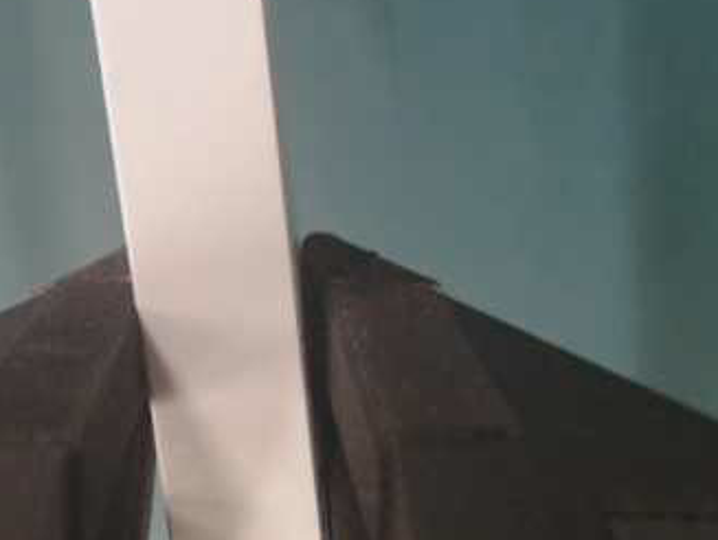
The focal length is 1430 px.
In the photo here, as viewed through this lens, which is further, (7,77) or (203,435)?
(7,77)

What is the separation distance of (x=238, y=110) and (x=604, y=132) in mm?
364

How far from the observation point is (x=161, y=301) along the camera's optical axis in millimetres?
127

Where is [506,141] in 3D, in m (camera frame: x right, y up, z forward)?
(0.048, 0.042, 0.474)

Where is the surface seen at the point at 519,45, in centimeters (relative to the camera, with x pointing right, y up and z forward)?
(5.1, 7.2, 46.2)

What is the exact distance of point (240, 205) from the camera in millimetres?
124

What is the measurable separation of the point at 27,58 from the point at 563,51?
174 millimetres

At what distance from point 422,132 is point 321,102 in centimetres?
3.5

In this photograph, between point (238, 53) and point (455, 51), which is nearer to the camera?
point (238, 53)

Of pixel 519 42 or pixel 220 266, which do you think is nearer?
pixel 220 266

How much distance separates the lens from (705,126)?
0.471 m

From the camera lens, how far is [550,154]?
476 mm

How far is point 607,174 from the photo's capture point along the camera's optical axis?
47.8cm

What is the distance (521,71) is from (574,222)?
56 mm

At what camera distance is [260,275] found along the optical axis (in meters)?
0.126

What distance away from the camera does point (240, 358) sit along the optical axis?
129 millimetres

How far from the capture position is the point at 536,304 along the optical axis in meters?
0.498

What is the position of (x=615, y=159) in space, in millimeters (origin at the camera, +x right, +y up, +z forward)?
(84, 37, 476)

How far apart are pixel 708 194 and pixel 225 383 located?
1.231 feet

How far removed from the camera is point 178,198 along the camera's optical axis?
0.123m

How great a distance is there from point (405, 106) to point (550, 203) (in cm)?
5.9
